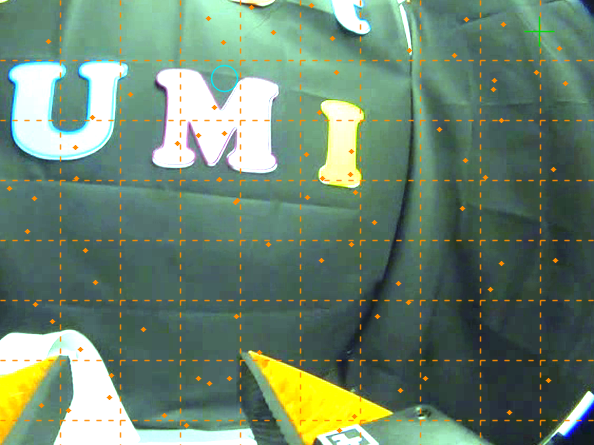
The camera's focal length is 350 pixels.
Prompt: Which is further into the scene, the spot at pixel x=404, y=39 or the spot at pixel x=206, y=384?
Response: spot at pixel x=404, y=39

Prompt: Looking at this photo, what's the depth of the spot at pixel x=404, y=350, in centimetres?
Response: 117.2

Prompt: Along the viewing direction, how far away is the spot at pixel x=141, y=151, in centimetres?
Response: 82.4

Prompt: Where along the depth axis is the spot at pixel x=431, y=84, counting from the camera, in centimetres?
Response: 118.6

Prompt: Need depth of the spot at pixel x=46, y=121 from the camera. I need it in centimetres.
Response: 68.8

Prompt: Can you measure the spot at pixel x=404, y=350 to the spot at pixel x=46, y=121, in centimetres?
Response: 144.0

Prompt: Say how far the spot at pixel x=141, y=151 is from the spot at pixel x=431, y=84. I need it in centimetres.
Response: 110.2

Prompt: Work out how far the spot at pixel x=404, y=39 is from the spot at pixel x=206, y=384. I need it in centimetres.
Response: 169.3

